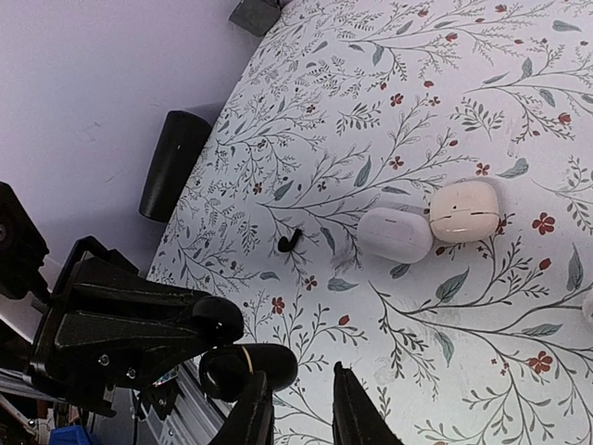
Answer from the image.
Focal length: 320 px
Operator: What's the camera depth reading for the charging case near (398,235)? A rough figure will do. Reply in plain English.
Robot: The distance between the camera and the charging case near (398,235) comes out to 23 cm.
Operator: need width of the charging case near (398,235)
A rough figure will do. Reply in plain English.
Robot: A grasp on the charging case near (398,235) requires a jaw opening of about 4 cm.
